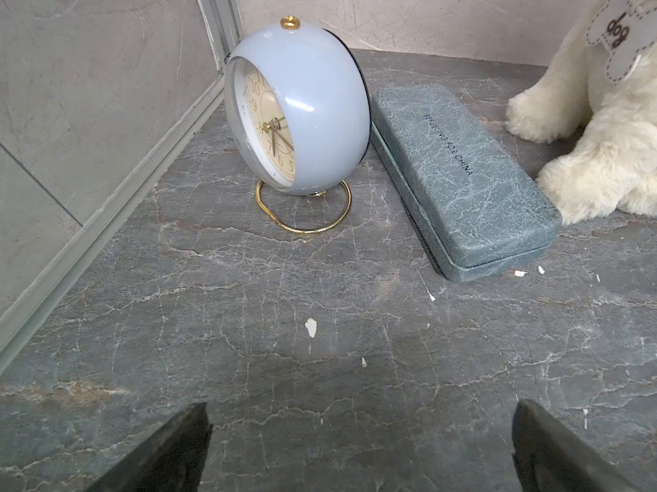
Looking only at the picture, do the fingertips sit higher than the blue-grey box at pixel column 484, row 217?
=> No.
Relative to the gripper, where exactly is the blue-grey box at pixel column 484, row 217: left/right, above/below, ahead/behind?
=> Estimate: 71 millimetres to the right, 24 millimetres up and 100 millimetres forward.
